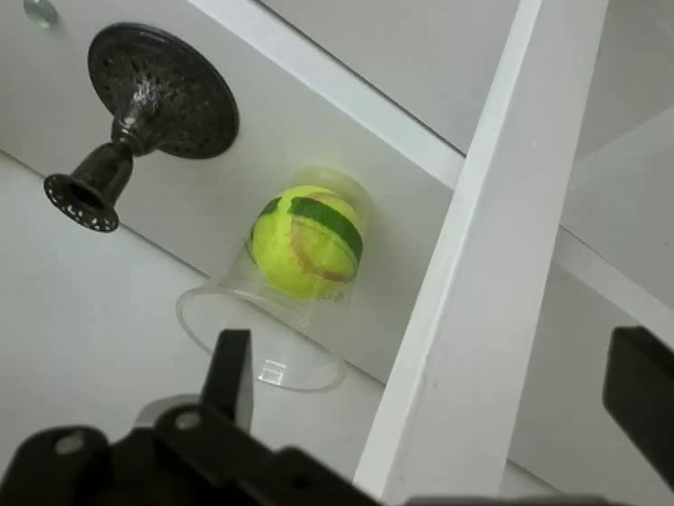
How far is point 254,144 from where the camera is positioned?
0.380 m

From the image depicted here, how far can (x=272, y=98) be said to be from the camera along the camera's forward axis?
345 mm

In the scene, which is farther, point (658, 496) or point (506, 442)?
point (658, 496)

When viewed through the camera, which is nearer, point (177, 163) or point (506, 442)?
point (506, 442)

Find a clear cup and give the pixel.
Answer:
(327,324)

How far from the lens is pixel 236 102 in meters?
0.356

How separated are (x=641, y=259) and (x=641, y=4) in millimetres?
318

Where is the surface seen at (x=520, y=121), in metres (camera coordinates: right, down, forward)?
(0.094, -0.067, 0.346)

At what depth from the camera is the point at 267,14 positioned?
33.6 centimetres

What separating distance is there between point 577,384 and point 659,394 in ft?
1.130

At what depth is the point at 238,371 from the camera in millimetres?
134

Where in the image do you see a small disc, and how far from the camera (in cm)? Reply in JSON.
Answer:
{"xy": [39, 11], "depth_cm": 34.9}

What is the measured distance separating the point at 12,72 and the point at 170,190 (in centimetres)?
12.0

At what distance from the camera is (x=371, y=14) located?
0.616m

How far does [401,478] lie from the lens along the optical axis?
0.234m

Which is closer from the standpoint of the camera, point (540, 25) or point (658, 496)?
point (540, 25)

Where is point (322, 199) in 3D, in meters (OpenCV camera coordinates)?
(-0.008, -0.028, 0.355)

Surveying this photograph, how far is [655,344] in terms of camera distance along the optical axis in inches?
5.77

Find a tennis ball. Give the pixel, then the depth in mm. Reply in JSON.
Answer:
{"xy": [307, 242], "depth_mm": 343}

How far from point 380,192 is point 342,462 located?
25.8 cm
